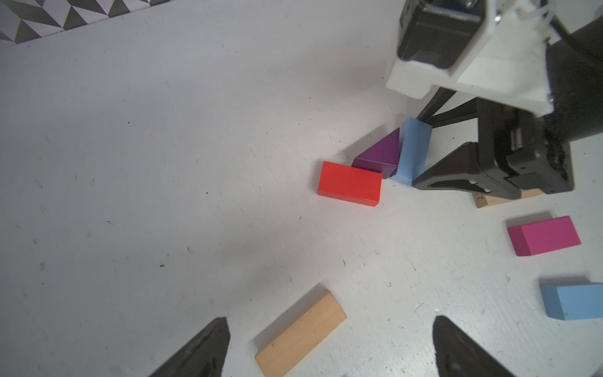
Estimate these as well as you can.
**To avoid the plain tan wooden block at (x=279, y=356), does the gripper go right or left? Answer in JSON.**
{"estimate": "right"}

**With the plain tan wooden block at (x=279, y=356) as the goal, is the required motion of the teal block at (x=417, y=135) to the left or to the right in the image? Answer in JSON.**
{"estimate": "left"}

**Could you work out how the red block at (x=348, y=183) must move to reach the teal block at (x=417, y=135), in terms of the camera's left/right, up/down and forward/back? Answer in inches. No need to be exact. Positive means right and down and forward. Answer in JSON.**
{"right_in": 3, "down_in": -2, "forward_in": 1}

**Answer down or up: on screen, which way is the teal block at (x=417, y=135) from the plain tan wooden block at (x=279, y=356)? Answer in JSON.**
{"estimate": "up"}

